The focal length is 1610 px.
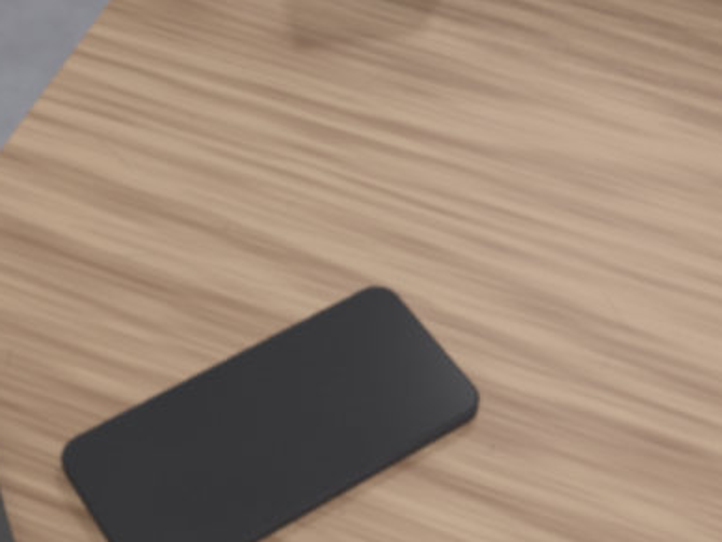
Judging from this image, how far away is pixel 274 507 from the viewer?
0.609m

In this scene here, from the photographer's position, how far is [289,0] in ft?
2.607

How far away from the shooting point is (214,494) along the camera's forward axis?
61.2 cm

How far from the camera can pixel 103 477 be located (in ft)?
2.015

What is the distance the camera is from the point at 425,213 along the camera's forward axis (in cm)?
71.3

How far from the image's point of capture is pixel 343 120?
0.746 meters

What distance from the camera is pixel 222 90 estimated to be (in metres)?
0.755

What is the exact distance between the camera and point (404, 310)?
66.9 centimetres
